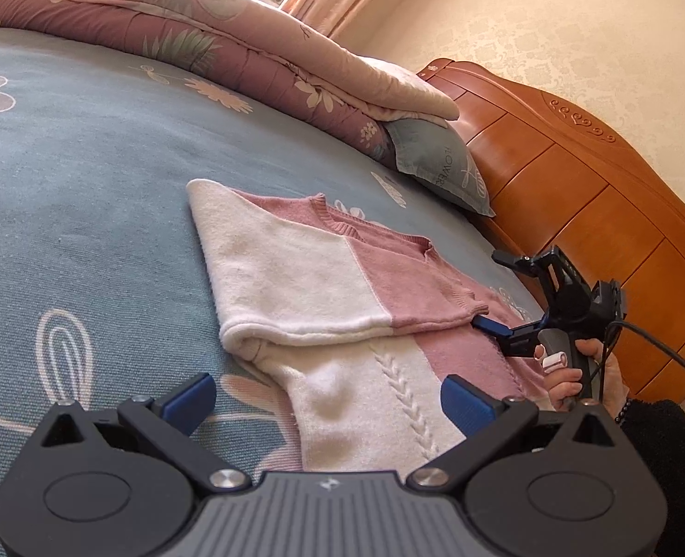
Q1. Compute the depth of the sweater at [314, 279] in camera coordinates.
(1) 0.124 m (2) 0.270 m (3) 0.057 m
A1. 2

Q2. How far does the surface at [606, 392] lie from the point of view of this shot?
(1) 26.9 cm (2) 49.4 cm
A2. 1

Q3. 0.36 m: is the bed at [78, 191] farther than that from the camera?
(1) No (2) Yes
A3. 1

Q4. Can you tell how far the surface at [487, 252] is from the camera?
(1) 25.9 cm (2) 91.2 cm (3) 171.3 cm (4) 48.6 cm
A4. 2

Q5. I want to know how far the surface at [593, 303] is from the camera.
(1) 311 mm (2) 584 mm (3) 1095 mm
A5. 1

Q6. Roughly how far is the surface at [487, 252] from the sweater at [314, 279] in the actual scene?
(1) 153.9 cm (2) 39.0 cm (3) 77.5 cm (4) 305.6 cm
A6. 3

